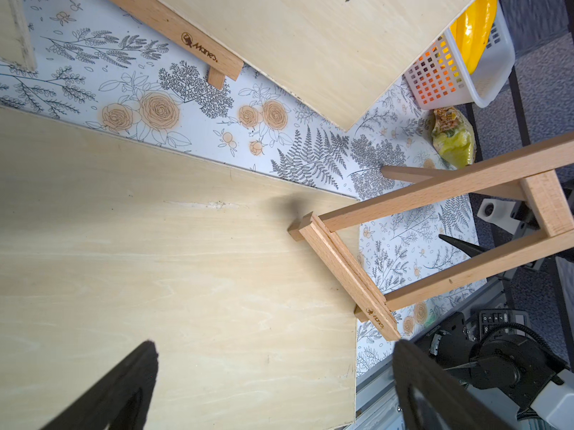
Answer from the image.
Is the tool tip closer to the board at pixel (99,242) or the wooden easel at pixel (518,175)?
the board

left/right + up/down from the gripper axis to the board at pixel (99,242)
6.3 inches left, 1.4 inches down

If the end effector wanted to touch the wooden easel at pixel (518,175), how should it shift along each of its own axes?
8.0 inches right, 1.0 inches up, 5.1 inches forward

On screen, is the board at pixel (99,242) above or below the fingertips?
above

